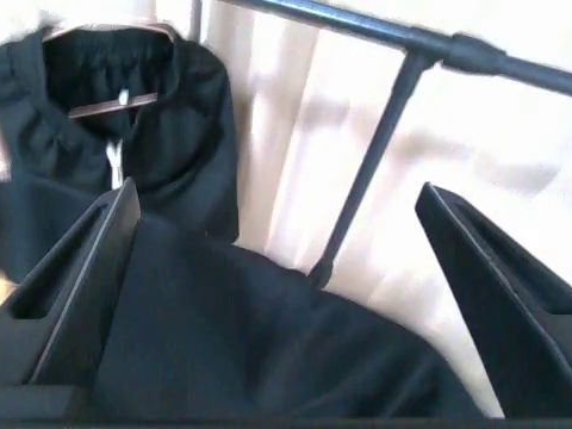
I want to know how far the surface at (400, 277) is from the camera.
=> Looking through the camera, the surface at (400, 277) is about 40.3in away.
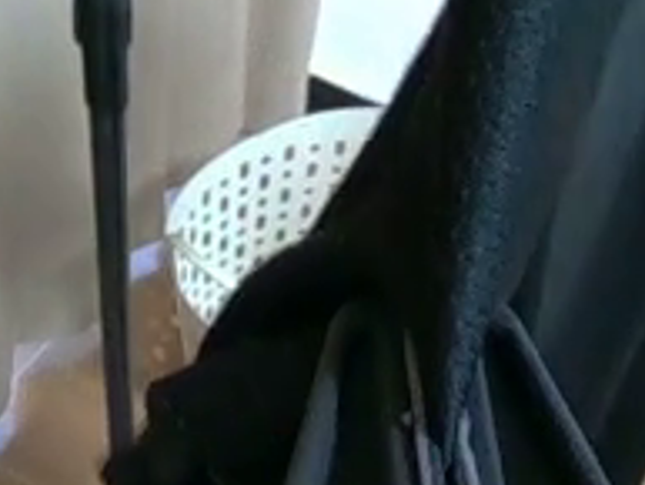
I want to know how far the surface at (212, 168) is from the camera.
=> Looking through the camera, the surface at (212, 168) is about 51.9in away.
